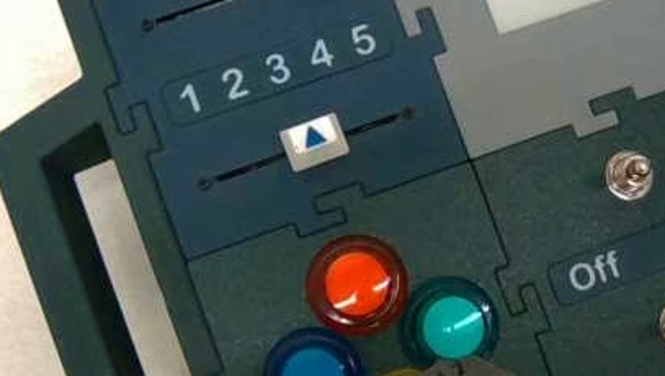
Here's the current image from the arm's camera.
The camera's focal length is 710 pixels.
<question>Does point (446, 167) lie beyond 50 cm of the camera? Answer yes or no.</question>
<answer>no</answer>
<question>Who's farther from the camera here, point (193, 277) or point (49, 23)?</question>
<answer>point (49, 23)</answer>
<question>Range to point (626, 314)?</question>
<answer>22.6 cm</answer>
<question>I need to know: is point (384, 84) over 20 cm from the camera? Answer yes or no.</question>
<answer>yes</answer>
